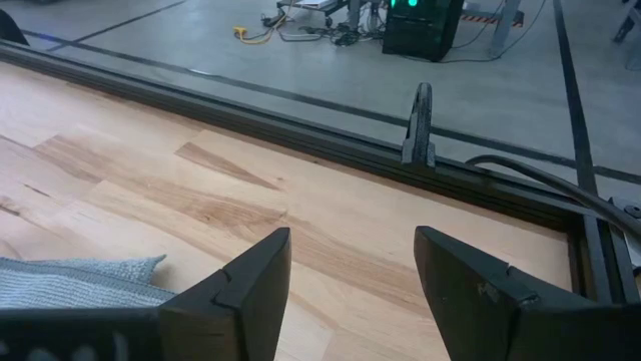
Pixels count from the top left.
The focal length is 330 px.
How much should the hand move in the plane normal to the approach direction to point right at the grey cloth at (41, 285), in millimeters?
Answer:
Left by 158 mm, down by 55 mm.
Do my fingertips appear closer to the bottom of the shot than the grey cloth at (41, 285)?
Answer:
No.
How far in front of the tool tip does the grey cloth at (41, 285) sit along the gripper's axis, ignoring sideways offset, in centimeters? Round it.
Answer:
4 cm.
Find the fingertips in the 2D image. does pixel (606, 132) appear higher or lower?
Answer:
Higher.
